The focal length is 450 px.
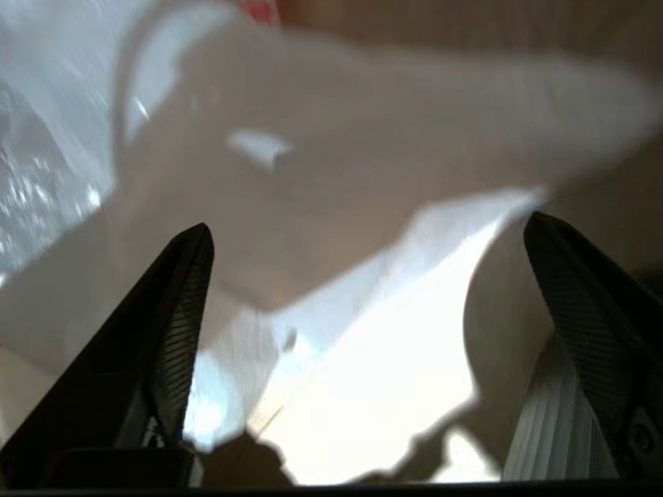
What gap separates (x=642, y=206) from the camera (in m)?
0.249

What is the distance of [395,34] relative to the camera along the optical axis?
10.96 inches

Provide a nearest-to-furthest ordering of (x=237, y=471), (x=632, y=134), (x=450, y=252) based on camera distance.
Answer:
(x=632, y=134) → (x=450, y=252) → (x=237, y=471)

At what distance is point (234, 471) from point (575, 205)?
493 mm

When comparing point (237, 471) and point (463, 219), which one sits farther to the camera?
point (237, 471)

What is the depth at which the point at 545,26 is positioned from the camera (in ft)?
0.799

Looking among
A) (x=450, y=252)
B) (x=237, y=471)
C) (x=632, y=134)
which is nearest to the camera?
(x=632, y=134)

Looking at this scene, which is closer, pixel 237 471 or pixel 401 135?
pixel 401 135

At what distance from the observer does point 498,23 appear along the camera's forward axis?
0.253m

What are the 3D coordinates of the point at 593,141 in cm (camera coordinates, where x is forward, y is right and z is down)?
(24.9, 14.3, -5.9)

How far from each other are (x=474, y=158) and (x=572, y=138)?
5.4 centimetres

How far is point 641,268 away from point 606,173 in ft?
0.196

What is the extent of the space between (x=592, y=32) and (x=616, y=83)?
29 millimetres

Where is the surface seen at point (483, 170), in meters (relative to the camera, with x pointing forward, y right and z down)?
(0.279, 0.093, -0.048)

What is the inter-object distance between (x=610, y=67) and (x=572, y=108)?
25mm

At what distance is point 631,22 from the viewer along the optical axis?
22.6 cm

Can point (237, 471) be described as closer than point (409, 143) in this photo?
No

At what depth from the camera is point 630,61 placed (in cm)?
23.0

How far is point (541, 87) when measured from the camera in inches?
9.83

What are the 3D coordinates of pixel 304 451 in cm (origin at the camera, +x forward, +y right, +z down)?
(47.6, -3.0, 21.6)

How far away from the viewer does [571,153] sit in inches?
10.07

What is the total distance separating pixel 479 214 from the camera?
29.0 cm

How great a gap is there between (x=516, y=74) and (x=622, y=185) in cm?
8.5
